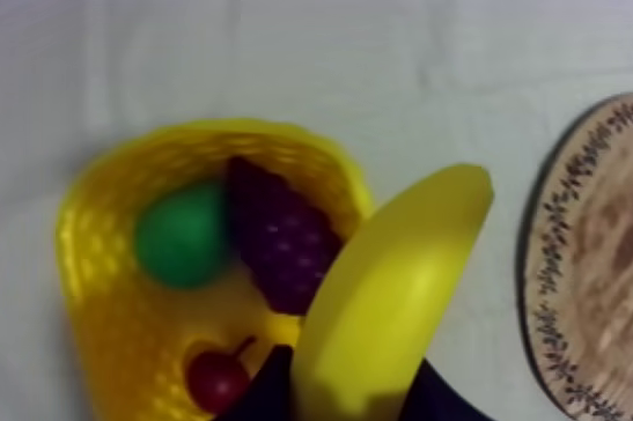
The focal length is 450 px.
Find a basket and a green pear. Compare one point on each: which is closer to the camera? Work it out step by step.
Basket: at (100, 302), depth ≈ 25.4 cm
Green pear: at (181, 235), depth ≈ 28.5 cm
Comparison: 25.4 < 28.5
Answer: basket
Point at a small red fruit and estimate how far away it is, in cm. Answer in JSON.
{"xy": [216, 377], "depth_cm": 30.1}
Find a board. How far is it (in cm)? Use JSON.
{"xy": [627, 259], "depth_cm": 32.8}
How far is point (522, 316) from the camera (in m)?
0.34
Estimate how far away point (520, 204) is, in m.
0.34
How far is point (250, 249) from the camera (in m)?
0.29
